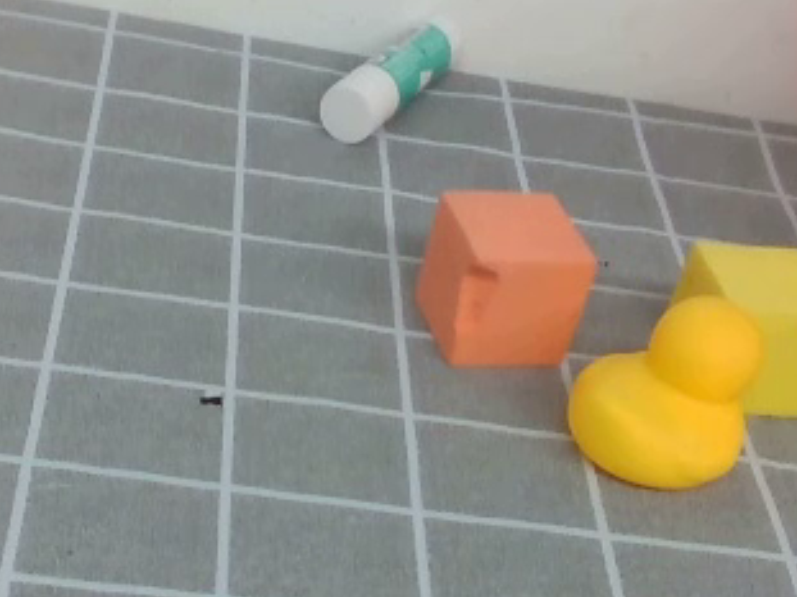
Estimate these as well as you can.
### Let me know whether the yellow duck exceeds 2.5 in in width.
no

